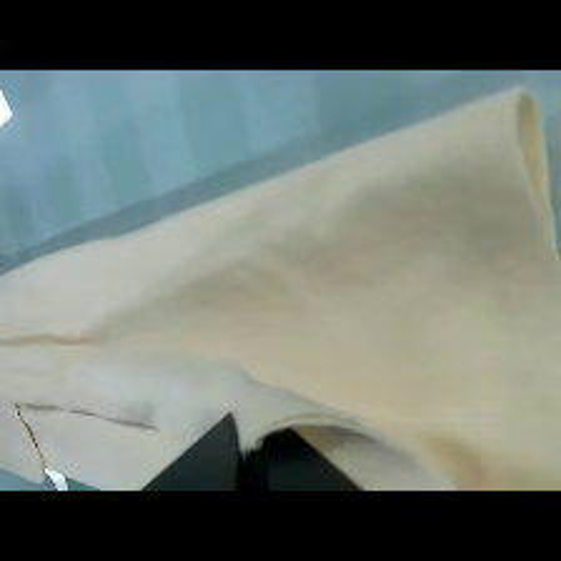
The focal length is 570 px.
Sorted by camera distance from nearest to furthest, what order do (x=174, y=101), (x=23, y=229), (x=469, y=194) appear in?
(x=469, y=194), (x=174, y=101), (x=23, y=229)

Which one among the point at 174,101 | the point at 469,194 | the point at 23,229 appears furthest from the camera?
the point at 23,229

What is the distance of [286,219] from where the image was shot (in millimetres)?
246

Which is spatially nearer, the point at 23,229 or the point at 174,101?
the point at 174,101

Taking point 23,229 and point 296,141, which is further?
point 23,229

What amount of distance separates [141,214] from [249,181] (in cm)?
8.9

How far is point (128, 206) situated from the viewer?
33.4cm

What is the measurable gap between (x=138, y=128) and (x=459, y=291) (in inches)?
7.48

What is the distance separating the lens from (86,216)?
370mm

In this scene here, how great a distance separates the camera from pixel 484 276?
0.200m

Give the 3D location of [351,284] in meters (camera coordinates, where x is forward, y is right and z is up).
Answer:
(0.237, 0.045, 0.011)

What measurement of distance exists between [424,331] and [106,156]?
8.38 inches

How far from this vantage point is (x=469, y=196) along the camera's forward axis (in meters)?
0.193

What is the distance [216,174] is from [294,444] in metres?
0.156

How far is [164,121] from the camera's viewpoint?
0.956ft

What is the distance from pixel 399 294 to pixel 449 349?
0.028m

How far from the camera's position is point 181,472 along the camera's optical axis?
14.0 centimetres

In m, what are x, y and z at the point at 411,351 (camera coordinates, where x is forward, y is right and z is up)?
(0.226, 0.066, -0.016)

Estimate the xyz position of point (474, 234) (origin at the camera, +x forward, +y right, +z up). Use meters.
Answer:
(0.197, 0.079, 0.027)

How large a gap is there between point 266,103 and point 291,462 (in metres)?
0.158

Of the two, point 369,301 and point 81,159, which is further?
point 81,159

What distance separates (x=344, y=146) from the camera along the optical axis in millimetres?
222

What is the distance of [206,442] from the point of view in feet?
0.528
